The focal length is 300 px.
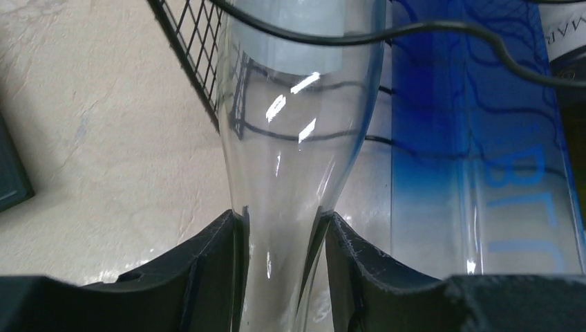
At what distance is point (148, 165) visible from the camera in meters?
0.189

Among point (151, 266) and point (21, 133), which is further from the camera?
point (21, 133)

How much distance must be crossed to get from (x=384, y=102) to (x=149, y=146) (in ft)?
0.519

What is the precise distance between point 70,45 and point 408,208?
260 mm

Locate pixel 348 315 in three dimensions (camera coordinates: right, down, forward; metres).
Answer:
(0.014, 0.042, 0.084)

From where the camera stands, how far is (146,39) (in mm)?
214

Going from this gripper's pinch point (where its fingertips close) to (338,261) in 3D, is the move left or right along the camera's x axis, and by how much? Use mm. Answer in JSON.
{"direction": "right", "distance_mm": 22}

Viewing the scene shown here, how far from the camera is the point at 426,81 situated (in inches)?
7.50

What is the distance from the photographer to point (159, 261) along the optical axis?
86mm

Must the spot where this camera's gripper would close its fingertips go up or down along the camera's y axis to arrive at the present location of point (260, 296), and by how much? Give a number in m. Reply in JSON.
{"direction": "down", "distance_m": 0.034}

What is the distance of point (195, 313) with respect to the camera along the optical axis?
8.0 centimetres

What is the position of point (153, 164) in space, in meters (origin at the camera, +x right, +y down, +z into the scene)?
(-0.093, -0.003, 0.190)

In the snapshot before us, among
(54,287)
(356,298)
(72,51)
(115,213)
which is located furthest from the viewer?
(72,51)

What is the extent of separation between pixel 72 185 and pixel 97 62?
0.287 feet

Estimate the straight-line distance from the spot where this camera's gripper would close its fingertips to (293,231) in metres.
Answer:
0.014

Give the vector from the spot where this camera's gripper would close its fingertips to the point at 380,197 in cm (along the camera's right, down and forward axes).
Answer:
(6.2, -0.5, 4.6)

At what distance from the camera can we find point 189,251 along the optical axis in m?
0.093

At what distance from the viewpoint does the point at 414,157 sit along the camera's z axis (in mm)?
192

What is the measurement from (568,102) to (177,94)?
23.7 cm

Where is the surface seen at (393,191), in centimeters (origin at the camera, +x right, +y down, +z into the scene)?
(6.3, 1.5, 19.4)

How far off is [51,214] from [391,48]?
237 millimetres

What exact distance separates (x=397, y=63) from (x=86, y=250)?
0.225 m

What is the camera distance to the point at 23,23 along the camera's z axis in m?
0.210

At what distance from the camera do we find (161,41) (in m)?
0.214

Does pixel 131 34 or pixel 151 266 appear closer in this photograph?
pixel 151 266

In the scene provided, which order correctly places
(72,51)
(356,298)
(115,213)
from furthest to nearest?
(72,51) > (115,213) > (356,298)

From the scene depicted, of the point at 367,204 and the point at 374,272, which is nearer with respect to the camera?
the point at 374,272
